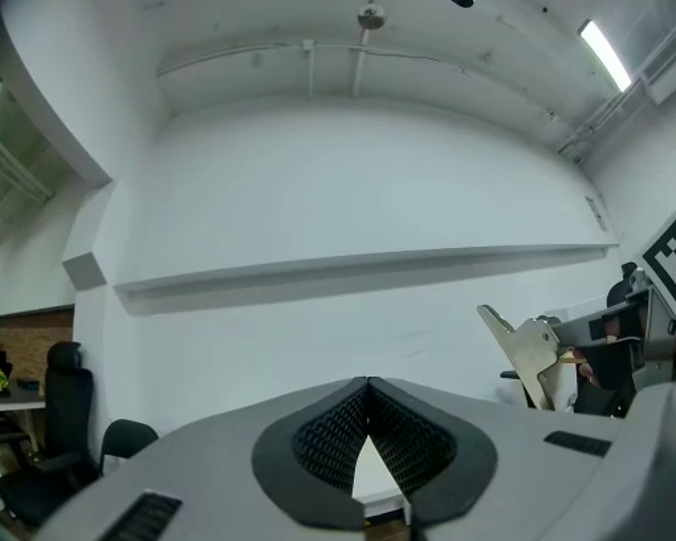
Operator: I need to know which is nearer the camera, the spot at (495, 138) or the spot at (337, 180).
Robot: spot at (337, 180)
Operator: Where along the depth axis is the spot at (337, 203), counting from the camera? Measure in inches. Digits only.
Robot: 42.5
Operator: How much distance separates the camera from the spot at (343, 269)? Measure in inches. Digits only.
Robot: 44.6
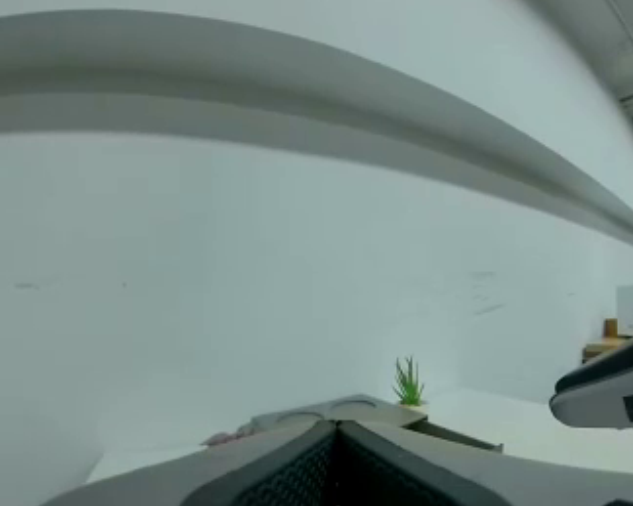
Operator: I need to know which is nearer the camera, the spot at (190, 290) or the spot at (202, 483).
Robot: spot at (202, 483)
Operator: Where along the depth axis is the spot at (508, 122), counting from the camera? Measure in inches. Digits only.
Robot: 29.3
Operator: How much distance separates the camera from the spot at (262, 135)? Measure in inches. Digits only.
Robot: 24.6
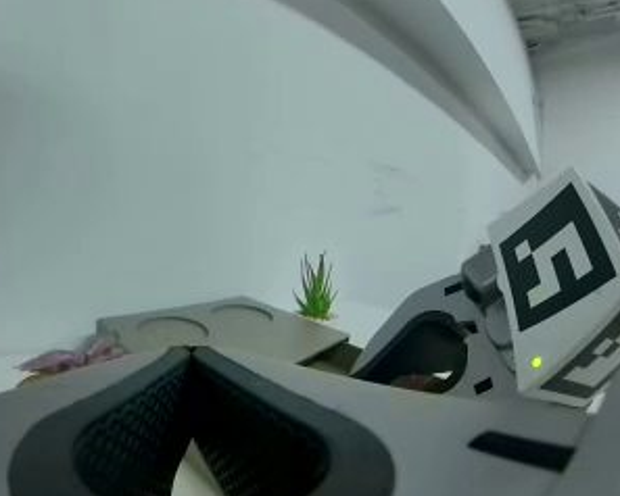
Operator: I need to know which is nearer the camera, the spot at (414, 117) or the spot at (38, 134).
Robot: spot at (38, 134)
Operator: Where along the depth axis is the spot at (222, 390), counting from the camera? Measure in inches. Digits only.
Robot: 3.6
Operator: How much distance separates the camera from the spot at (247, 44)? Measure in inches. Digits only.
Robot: 17.5
